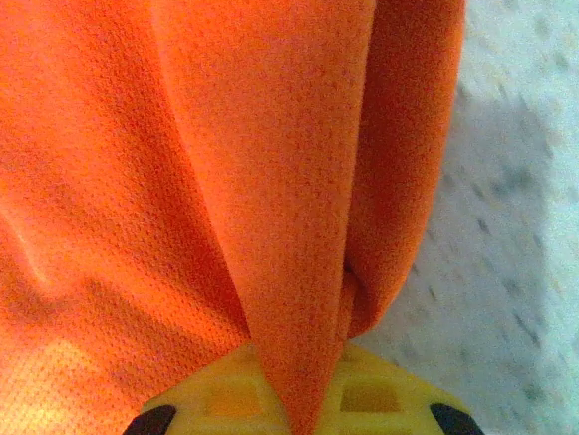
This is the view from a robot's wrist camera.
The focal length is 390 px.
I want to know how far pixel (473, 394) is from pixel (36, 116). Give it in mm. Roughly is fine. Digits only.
121
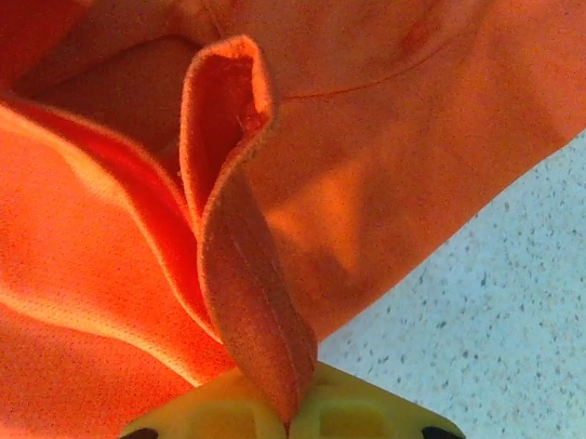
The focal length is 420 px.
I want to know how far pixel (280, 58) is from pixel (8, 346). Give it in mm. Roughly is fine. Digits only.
142
